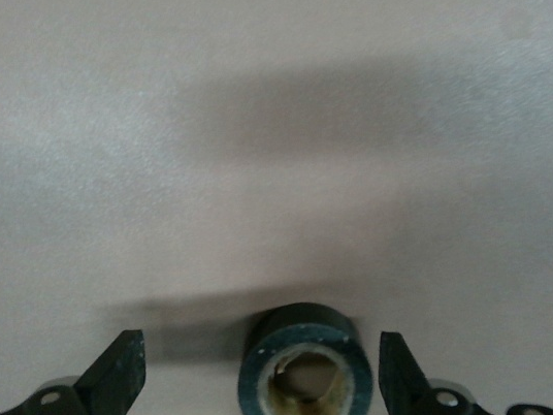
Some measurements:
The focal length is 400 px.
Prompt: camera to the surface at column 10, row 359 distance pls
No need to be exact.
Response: 0.16 m

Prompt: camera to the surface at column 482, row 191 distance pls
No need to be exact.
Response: 0.15 m

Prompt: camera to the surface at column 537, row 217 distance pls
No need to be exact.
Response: 0.15 m

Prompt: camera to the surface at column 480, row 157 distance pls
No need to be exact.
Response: 0.15 m

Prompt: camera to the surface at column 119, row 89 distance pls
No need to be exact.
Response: 0.14 m

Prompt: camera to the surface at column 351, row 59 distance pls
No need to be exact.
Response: 0.14 m

